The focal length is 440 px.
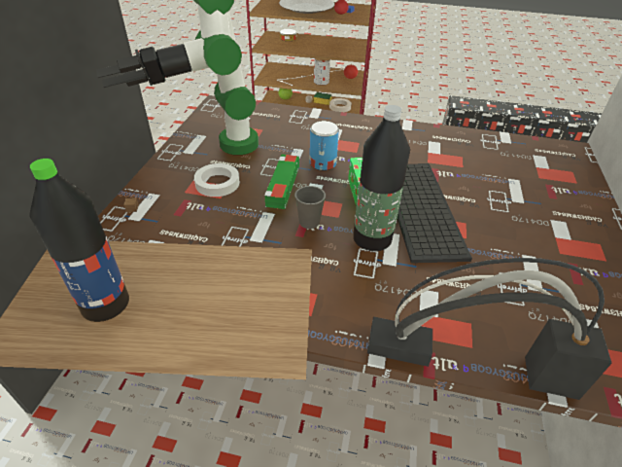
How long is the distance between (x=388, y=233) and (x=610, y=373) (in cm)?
45.8

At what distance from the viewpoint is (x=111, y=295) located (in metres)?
0.78

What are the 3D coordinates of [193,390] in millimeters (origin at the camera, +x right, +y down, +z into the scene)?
(-360, 482, 1359)

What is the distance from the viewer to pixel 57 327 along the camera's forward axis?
31.32 inches

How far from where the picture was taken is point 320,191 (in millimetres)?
991

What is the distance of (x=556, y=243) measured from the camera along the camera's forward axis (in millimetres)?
991

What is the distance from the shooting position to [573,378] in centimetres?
68.3

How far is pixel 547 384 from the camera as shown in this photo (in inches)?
27.86

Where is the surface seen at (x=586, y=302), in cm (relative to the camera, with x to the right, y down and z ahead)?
(54.1, 13.5, 86.8)

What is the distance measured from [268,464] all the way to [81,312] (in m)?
0.70

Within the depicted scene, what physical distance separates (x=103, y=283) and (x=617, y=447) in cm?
108.6

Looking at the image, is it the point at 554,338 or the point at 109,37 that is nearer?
the point at 554,338

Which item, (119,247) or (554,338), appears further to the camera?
(119,247)

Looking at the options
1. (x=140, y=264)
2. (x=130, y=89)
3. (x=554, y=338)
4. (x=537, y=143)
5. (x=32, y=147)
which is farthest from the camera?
(x=130, y=89)

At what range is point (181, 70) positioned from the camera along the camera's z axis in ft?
3.30

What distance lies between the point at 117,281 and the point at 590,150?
1309 mm

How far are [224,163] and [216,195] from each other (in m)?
0.11

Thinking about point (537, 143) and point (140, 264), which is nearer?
point (140, 264)

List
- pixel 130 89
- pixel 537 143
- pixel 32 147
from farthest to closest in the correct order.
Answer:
1. pixel 130 89
2. pixel 537 143
3. pixel 32 147

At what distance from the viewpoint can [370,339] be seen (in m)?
0.75

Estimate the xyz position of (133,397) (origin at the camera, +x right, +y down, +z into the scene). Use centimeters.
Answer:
(-53.7, 49.6, 133.8)

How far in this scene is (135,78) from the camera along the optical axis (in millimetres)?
1011

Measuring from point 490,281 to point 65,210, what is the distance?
621 mm
